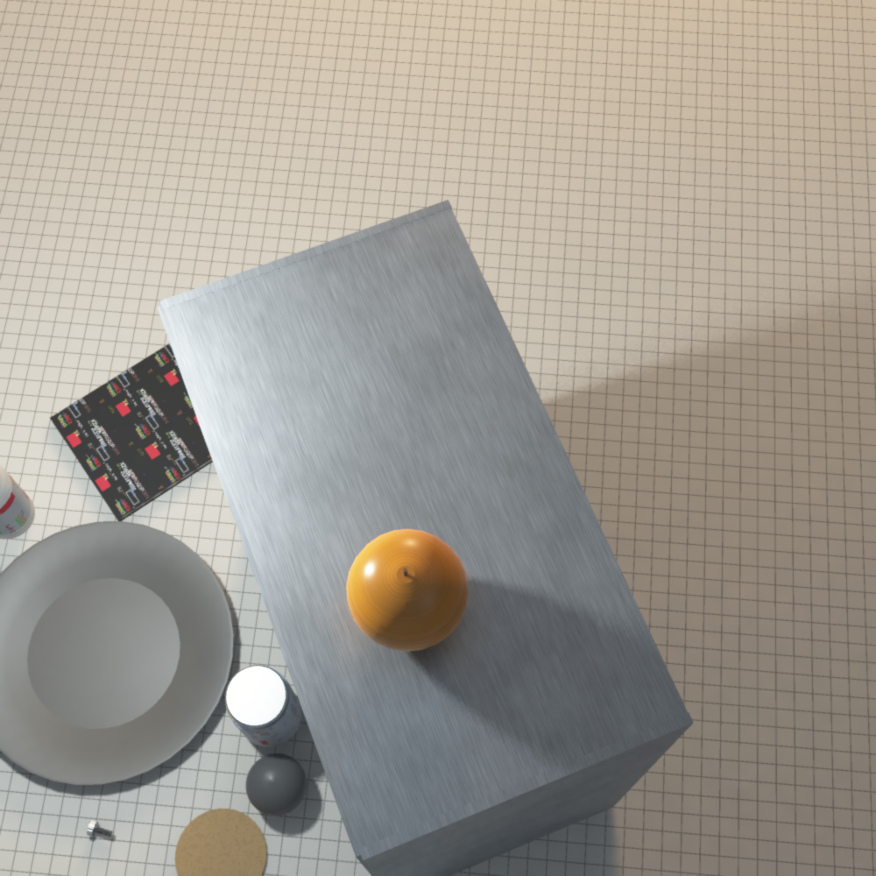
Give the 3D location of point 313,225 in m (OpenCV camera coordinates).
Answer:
(-0.140, -0.239, 1.507)

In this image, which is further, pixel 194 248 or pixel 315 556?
pixel 194 248

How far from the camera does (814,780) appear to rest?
4.181 feet

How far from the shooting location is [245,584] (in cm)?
135.2

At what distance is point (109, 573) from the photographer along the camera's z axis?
1.353 m

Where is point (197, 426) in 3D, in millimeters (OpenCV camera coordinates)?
(-253, -12, 1407)

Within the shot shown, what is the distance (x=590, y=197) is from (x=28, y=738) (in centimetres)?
83.0

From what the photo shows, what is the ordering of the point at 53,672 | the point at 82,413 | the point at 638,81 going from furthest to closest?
1. the point at 638,81
2. the point at 82,413
3. the point at 53,672

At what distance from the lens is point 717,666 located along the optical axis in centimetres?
131.6

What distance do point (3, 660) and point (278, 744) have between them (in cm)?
28.7

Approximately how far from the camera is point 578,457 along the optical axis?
4.591 ft

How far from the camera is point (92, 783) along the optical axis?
1.261m

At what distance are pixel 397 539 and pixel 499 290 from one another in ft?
2.277

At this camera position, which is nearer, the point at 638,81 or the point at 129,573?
the point at 129,573

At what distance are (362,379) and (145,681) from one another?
20.73 inches

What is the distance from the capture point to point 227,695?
1208 millimetres

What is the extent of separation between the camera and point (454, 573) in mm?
820
